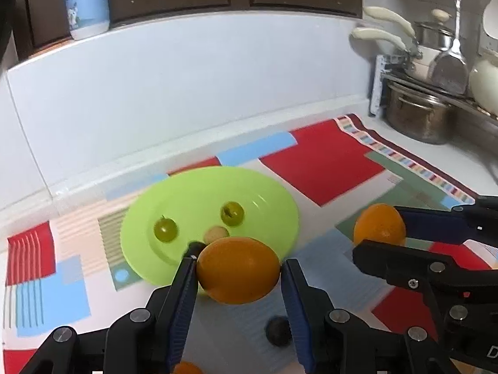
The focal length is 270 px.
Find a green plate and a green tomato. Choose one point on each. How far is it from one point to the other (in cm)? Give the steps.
Green plate: at (190, 197), depth ≈ 36.8 cm
Green tomato: at (231, 211), depth ≈ 31.2 cm
Gap across the image ≈ 6.1 cm
Depth gap = 36.8 - 31.2 = 5.6 cm
Straight-line distance = √(gap across the image² + depth gap²) = √(6.1² + 5.6²) = 8.3 cm
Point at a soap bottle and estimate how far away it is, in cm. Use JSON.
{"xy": [88, 6], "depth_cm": 23.7}
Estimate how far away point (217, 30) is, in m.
0.34
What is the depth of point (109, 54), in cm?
28.4
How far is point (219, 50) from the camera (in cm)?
36.2
